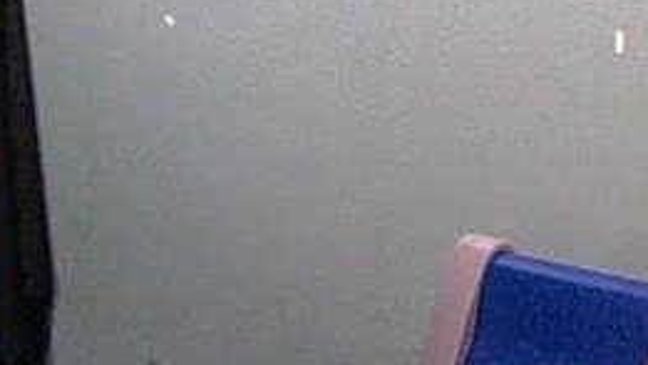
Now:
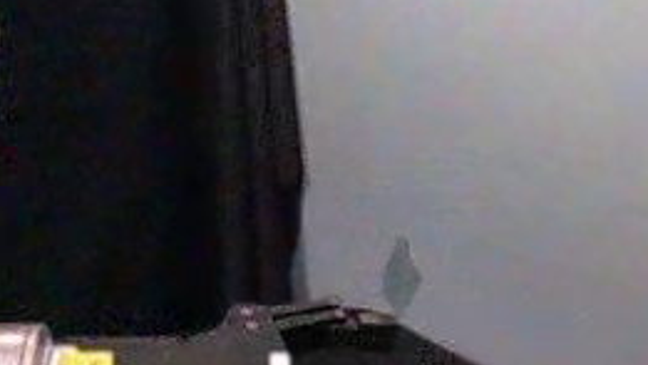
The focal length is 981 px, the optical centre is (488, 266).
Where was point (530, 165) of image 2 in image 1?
[280, 299]
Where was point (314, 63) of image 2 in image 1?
[63, 174]
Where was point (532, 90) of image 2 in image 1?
[281, 226]
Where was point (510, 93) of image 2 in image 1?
[259, 226]
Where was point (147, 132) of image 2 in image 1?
out of view
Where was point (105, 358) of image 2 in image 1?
out of view
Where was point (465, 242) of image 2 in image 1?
out of view
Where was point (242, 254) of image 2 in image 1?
out of view
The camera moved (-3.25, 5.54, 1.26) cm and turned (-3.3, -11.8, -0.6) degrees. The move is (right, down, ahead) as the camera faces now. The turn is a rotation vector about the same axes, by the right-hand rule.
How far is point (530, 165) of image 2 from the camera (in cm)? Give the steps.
Match in image 1: (280, 299)
Lens distortion: small
Without the rotation = (280, 299) rotated by (3.3, 11.8, 0.6) degrees = (485, 241)
Disparity in y = 241 - 165 = 76 px
Pixels from centre = 241 - 266 = -25 px
Depth = (focal length * move down - pixels from centre * move ahead) / disparity = (981 * 5.54 - (-25) * 1.26) / 76 = (5434.74 - (-31.5)) / 76 = 5466.24 / 76 = 71.9 cm
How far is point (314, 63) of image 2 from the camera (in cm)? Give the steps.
Match in image 1: (63, 174)
Lens distortion: small
Without the rotation = (63, 174) rotated by (3.3, 11.8, 0.6) degrees = (285, 121)
Disparity in y = 121 - 63 = 58 px
Pixels from centre = 121 - 266 = -145 px
Depth = (focal length * move down - pixels from centre * move ahead) / disparity = (981 * 5.54 - (-145) * 1.26) / 58 = (5434.74 - (-182.7)) / 58 = 5617.44 / 58 = 96.9 cm
